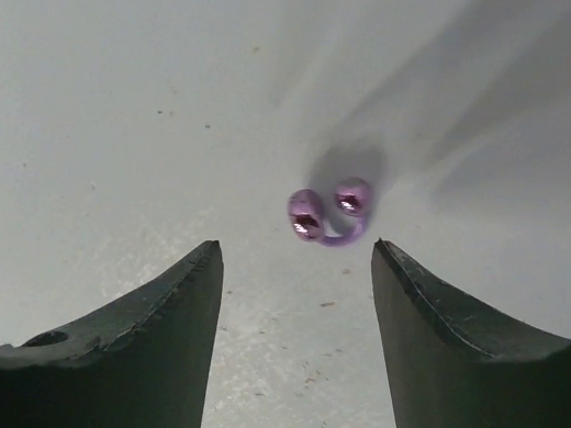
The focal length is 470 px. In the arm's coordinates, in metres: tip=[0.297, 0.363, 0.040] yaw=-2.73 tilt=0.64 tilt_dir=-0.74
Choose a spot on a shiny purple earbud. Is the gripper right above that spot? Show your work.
Shiny purple earbud: pixel (354, 190)
Where the gripper would land: (315, 226)
Gap right in the picture ≈ 0.013 m
Gap up in the picture ≈ 0.014 m
Picture right, in the arm's axes = (cos(yaw), sin(yaw)) = (cos(-2.73), sin(-2.73)) = (-0.916, -0.400)
Picture up, in the arm's axes = (-sin(yaw), cos(yaw)) = (0.400, -0.916)
Move = gap right * picture right + gap up * picture up = 0.013 * (-0.916, -0.400) + 0.014 * (0.400, -0.916) = (-0.006, -0.018) m
Target = tip + move = (0.297, 0.363) + (-0.006, -0.018) = (0.291, 0.345) m
Distance to move = sqrt((-0.006)^2 + (-0.018)^2) = 0.019 m
Lined up (within 0.02 m)? 0.019 < 0.02, so yes
